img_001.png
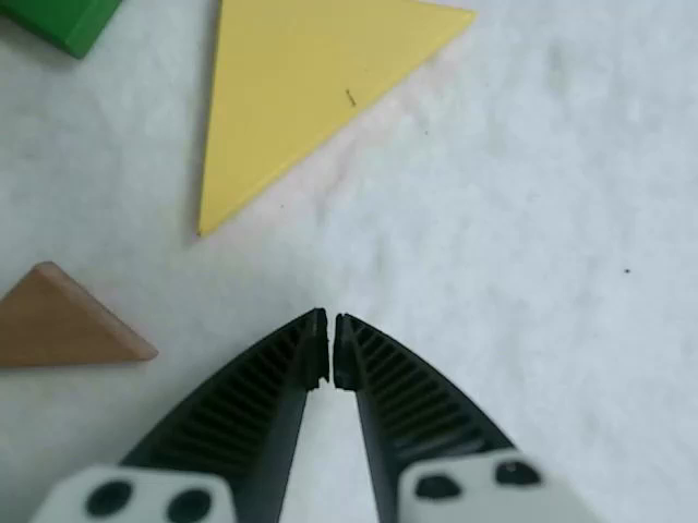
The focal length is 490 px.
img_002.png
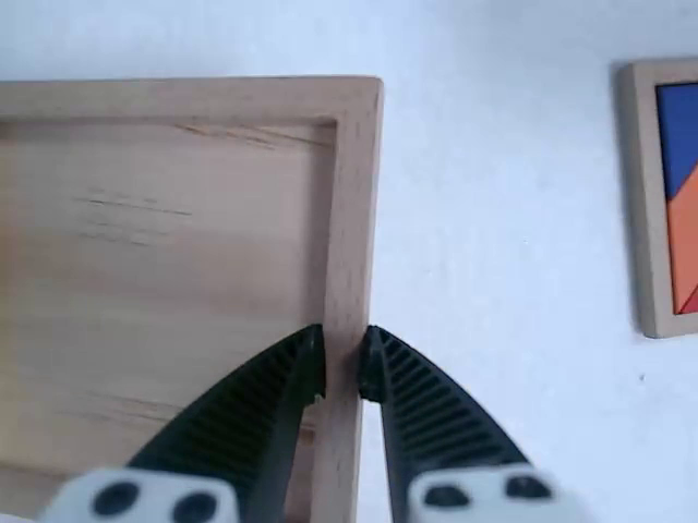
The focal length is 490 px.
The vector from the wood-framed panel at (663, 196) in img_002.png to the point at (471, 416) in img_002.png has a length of 16 cm.
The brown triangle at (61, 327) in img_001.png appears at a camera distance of 11 cm.
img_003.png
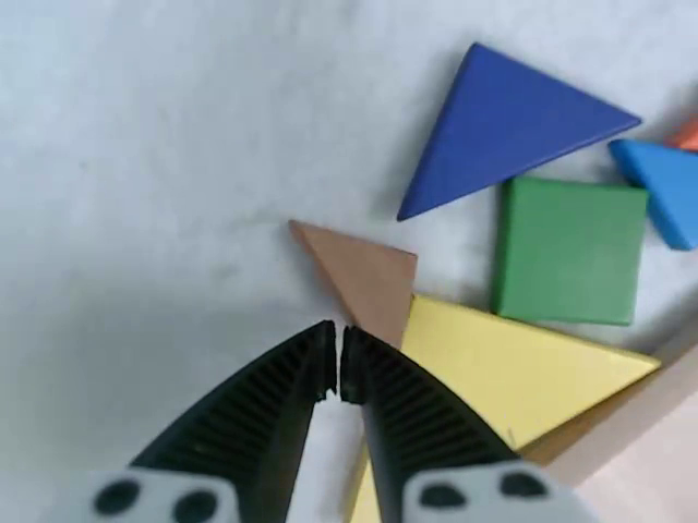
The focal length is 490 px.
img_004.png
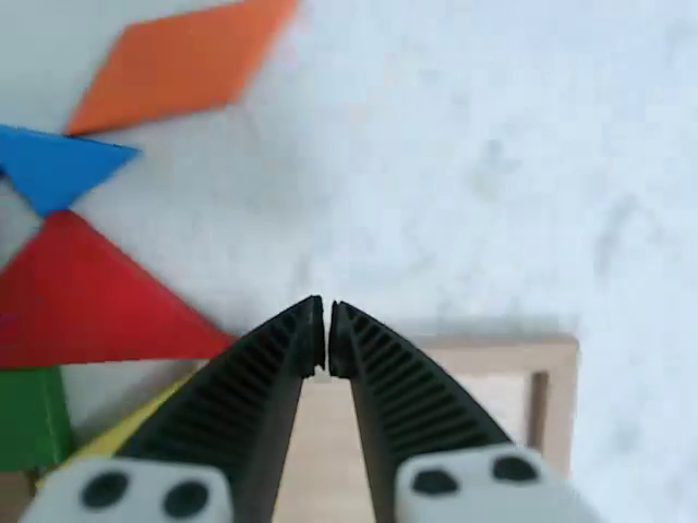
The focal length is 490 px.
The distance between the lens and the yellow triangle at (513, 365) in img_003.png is 15 cm.
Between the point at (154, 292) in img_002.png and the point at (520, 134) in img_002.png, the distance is 15 cm.
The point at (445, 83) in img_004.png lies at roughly 15 cm from the camera.
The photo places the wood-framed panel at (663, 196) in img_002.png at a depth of 21 cm.
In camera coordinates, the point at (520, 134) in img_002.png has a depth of 20 cm.
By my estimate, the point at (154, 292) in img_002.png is 15 cm from the camera.
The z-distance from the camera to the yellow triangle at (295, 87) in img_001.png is 13 cm.
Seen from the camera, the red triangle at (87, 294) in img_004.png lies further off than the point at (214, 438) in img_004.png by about 7 cm.
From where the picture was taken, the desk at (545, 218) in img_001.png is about 14 cm away.
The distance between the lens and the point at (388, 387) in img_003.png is 10 cm.
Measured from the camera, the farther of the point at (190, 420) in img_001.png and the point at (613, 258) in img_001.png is the point at (613, 258) in img_001.png.
